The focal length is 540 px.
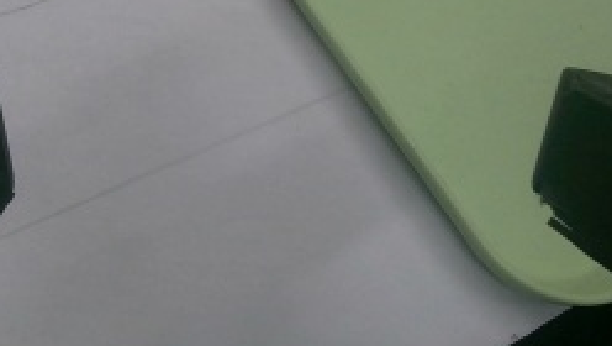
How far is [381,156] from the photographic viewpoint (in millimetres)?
211

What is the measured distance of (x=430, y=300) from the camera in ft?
0.632

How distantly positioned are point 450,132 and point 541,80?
0.050 metres

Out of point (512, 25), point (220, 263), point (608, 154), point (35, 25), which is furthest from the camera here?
point (512, 25)

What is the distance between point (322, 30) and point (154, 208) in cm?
9.9

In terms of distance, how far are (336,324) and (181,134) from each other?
88 mm

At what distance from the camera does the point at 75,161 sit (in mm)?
189

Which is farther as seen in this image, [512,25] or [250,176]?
[512,25]

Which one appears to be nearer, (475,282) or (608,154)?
(608,154)

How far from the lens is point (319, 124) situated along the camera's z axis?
21.2 cm

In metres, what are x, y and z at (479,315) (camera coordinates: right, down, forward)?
(0.058, 0.048, 0.194)

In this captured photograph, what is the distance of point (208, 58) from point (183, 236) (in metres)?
0.075

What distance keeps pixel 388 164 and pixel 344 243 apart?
0.037m

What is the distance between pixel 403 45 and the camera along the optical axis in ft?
0.744

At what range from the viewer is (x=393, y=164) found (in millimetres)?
210

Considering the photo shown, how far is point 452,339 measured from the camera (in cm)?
18.9

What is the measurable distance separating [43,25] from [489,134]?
0.609 feet

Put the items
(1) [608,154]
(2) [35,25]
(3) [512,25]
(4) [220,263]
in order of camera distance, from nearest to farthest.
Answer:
(1) [608,154], (4) [220,263], (2) [35,25], (3) [512,25]

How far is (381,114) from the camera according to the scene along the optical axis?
210 mm

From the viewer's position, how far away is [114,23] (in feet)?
0.704

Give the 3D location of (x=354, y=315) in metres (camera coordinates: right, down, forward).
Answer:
(0.015, 0.047, 0.186)

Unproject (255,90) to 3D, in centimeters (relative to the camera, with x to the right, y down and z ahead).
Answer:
(-2.1, -3.3, 21.3)

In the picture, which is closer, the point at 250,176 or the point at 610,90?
the point at 610,90
